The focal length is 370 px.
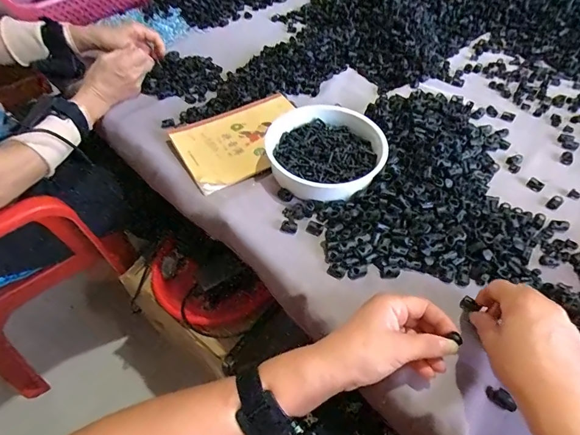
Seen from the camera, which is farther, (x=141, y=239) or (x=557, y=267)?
(x=141, y=239)

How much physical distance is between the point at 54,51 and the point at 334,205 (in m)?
0.608

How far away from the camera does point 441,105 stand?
0.573 m

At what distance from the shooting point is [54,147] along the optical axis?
0.549 m

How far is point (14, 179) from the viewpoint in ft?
1.690

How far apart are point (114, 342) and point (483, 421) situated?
860 millimetres

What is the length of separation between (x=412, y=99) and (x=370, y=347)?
0.427m

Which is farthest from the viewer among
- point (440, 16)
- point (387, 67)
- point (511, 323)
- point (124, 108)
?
point (440, 16)

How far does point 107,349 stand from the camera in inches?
36.53

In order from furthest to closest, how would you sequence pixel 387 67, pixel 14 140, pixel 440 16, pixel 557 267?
1. pixel 440 16
2. pixel 387 67
3. pixel 14 140
4. pixel 557 267

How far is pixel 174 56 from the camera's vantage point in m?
0.702

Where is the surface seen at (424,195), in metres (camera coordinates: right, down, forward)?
(0.168, -0.027, 0.464)

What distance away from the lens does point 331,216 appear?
47.0 cm

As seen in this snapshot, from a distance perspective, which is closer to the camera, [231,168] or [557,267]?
[557,267]

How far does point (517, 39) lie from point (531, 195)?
421 millimetres

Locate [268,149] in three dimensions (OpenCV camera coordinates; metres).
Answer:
(-0.029, -0.092, 0.503)

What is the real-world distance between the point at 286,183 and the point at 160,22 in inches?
20.21

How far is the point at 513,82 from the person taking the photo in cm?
66.4

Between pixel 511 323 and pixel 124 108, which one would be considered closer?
pixel 511 323

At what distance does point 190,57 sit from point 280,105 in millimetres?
227

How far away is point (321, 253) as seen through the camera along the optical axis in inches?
17.52

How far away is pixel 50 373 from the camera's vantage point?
0.884m

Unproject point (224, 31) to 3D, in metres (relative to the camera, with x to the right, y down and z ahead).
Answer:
(-0.138, -0.392, 0.783)
